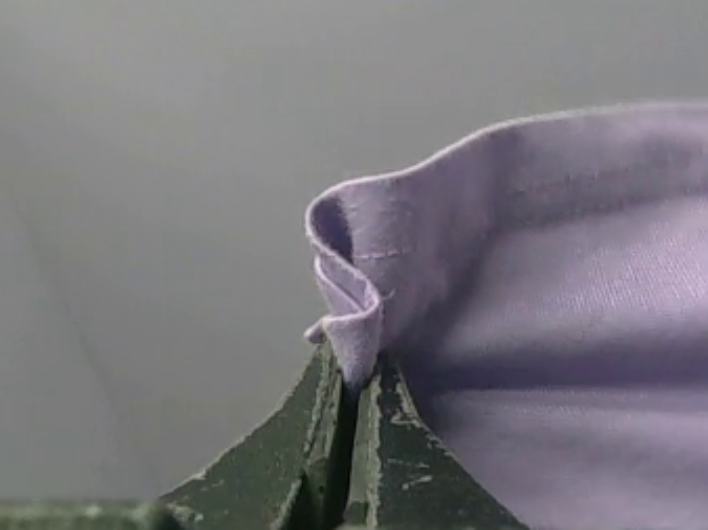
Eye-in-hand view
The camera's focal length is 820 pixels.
Question: i need the depth for the surface at [208, 162]
Answer: 0.589 metres.

Question: What's the range from the camera to the surface at [422, 497]?
Answer: 0.081 metres.

Question: Find the distance between the surface at [319, 424] and the camera.
Answer: 0.105 metres.

Question: The surface at [472, 367] to the surface at [53, 455], how far?
Answer: 0.563 metres.

Question: From the camera, how far is the surface at [472, 367]?
Answer: 0.166 metres.

